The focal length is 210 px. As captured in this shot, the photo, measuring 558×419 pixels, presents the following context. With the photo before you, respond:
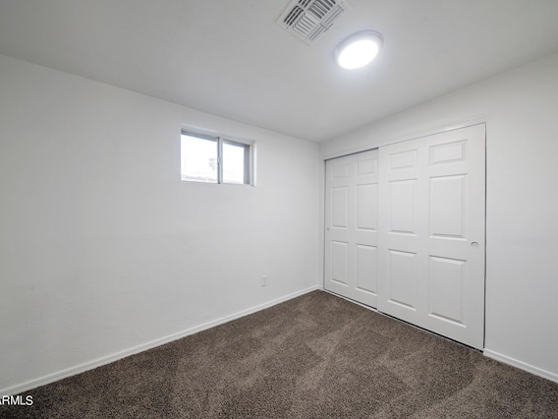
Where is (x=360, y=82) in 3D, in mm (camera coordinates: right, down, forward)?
(694, -1089, 1787)

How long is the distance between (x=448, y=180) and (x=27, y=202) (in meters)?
3.53

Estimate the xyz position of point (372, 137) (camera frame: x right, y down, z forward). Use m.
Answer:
(1.19, -0.91, 2.64)

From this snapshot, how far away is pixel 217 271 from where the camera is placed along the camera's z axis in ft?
7.78

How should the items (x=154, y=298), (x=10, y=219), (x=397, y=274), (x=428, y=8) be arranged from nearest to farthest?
1. (x=428, y=8)
2. (x=10, y=219)
3. (x=154, y=298)
4. (x=397, y=274)

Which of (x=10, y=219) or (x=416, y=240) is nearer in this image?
(x=10, y=219)

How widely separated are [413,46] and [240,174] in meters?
1.99

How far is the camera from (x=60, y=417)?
1281 millimetres

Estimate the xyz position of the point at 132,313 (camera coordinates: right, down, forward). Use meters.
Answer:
(-1.32, 0.93, 1.87)

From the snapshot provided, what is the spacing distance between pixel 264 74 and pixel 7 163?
6.42 feet

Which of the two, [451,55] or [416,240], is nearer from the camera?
[451,55]

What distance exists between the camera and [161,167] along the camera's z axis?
2037mm

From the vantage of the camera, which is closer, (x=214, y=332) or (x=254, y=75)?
(x=254, y=75)

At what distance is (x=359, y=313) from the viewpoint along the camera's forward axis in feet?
8.45

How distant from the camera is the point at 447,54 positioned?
1.50 metres

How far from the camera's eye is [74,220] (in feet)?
5.40

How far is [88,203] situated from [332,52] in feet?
7.25

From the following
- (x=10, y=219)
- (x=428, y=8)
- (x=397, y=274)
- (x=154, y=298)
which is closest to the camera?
(x=428, y=8)

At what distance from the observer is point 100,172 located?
175 centimetres

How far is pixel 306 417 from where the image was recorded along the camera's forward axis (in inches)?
50.3

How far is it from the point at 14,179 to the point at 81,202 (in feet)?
1.24

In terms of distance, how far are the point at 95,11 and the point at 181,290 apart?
7.10 feet

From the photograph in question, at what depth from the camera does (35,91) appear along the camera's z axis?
153 cm
